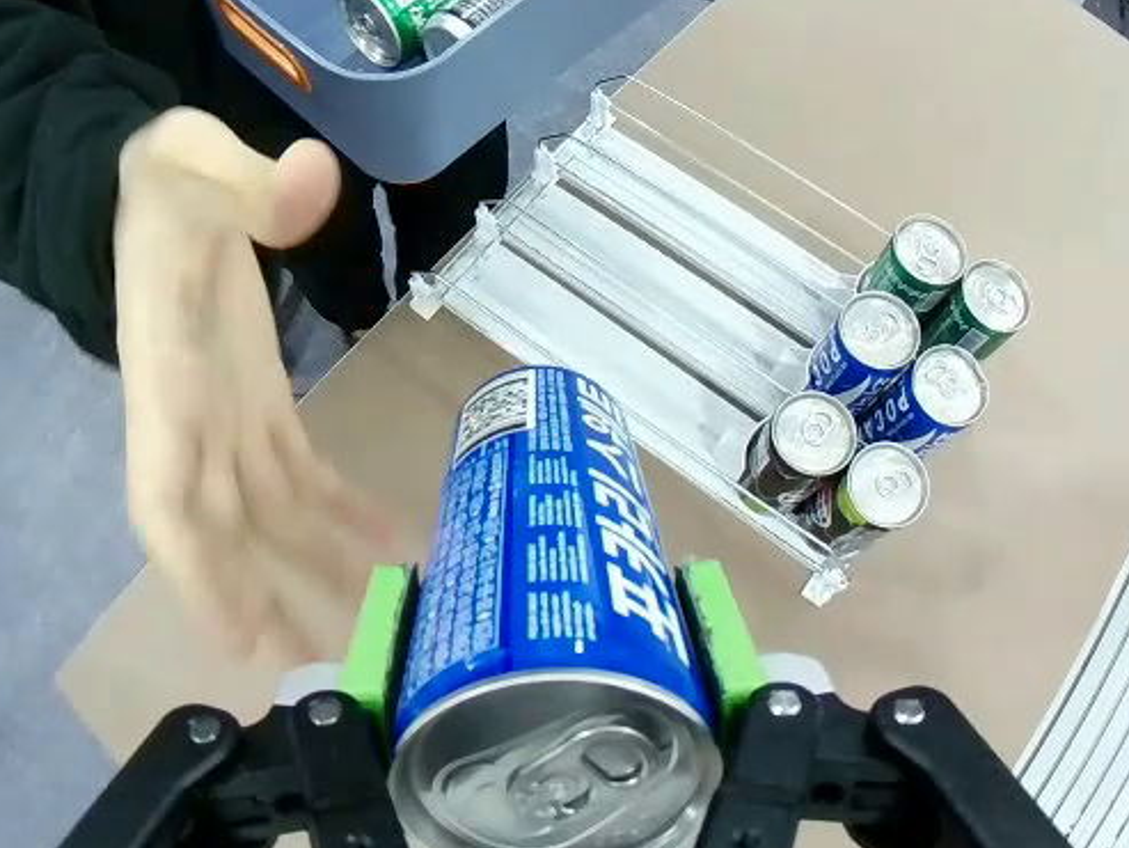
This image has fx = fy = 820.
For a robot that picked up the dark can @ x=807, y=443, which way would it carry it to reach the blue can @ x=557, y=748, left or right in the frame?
left

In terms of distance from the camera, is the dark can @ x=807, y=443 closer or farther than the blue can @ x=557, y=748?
farther

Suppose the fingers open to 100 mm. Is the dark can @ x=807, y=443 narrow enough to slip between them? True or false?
true

